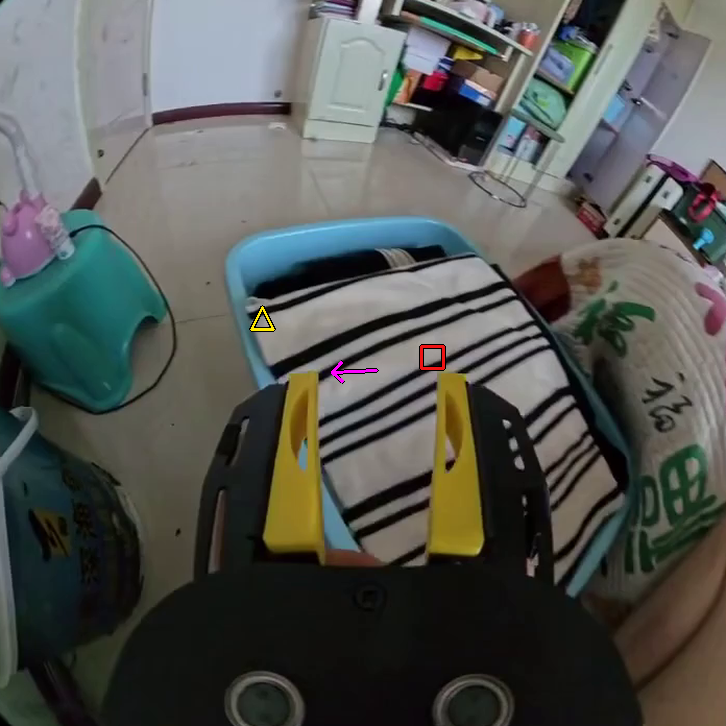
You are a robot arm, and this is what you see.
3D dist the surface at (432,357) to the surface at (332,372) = 0.091 m.
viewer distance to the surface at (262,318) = 0.262 m.
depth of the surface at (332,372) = 0.244 m.
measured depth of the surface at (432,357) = 0.261 m.
